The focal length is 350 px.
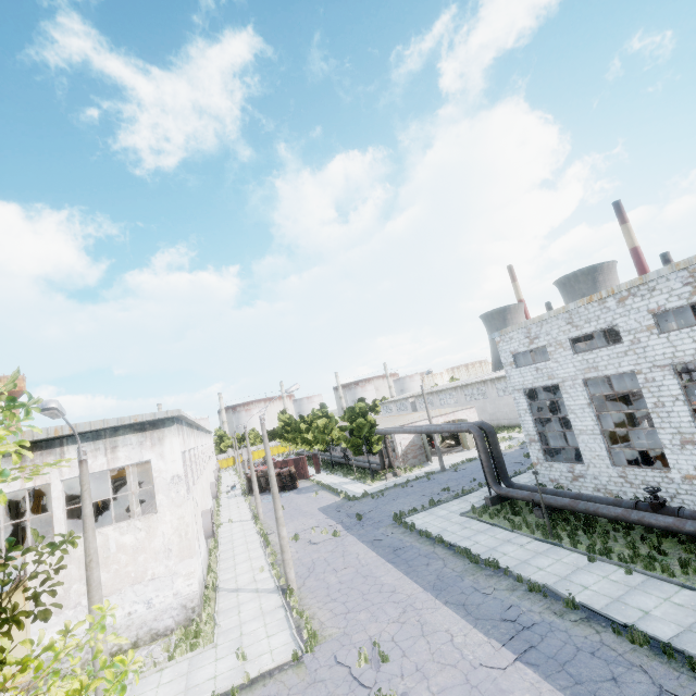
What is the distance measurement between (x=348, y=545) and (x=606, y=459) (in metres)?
16.1

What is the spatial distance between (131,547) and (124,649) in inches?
163

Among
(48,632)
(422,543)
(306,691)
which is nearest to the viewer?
(306,691)

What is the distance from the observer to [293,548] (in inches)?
920

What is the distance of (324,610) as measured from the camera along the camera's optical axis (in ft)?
50.1

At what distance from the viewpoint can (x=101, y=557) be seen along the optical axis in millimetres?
15992

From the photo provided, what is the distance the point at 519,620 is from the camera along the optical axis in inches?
468

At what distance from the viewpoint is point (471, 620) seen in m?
12.5

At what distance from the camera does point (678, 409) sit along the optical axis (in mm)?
16594

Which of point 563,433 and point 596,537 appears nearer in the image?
point 596,537

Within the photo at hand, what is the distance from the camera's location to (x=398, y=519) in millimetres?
23625

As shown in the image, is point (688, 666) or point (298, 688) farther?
point (298, 688)

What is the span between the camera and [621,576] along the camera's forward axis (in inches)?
512

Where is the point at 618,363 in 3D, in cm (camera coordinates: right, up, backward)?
(1455, -85, -1873)

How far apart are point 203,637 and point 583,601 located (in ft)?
49.7

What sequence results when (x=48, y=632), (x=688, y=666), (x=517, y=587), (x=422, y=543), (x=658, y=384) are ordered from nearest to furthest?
(x=688, y=666), (x=517, y=587), (x=48, y=632), (x=658, y=384), (x=422, y=543)

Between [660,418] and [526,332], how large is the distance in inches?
338

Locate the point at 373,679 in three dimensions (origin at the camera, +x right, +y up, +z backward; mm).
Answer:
(793, -10274, -10797)

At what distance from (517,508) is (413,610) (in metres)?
11.2

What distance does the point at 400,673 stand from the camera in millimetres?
10812

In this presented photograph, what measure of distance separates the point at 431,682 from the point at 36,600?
11.2 meters

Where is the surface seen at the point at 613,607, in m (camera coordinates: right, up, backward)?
(8.83, -8.61, -11.55)

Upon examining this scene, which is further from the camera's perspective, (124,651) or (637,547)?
(124,651)
